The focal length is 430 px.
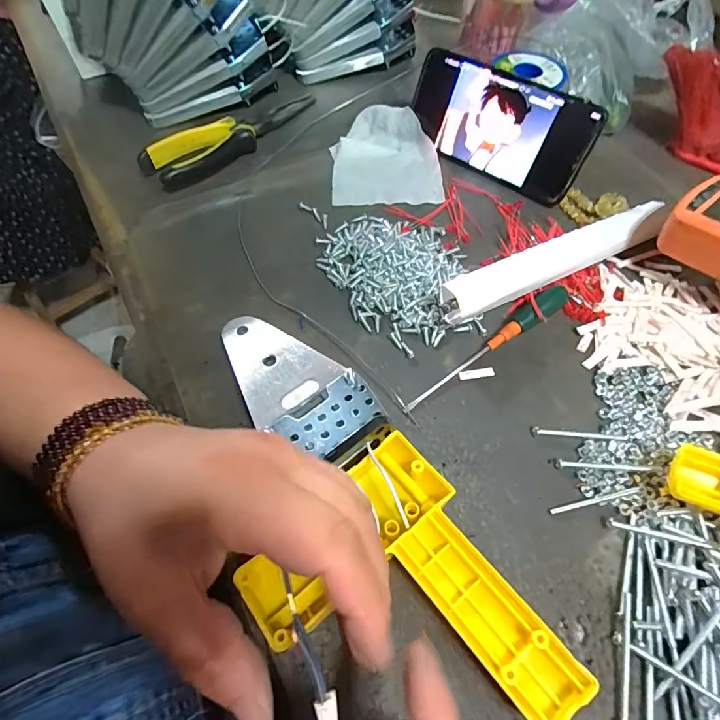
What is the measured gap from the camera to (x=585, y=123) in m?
0.340

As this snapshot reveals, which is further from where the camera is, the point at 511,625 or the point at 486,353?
the point at 486,353

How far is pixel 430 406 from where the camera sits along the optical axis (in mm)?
286

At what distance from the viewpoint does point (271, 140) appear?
427 millimetres

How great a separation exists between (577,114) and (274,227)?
25.8 centimetres

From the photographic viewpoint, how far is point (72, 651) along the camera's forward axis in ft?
0.529

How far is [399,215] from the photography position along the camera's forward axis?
0.369 metres

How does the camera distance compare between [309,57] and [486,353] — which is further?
[309,57]

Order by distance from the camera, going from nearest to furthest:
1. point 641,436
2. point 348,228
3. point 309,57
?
point 641,436 → point 348,228 → point 309,57

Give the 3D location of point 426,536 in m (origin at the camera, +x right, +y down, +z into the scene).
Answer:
(0.035, 0.093, 0.227)

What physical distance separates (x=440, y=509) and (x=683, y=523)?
0.142 metres

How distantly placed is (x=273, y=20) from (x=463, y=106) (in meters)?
0.207

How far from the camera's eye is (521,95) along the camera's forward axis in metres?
0.357

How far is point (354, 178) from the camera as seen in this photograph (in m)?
0.397

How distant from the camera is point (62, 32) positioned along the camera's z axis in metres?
0.434

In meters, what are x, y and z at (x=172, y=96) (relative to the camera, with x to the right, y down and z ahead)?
(-0.183, -0.256, 0.421)

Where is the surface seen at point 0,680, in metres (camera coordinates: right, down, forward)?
(-0.120, 0.107, 0.144)

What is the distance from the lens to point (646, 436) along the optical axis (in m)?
0.270

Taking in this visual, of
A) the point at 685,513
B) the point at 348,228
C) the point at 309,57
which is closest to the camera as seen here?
the point at 685,513

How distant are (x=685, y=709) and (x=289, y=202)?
40.9 centimetres

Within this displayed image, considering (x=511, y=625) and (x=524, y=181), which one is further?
(x=524, y=181)

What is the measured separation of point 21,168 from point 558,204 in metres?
0.939

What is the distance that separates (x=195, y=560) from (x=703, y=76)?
530mm
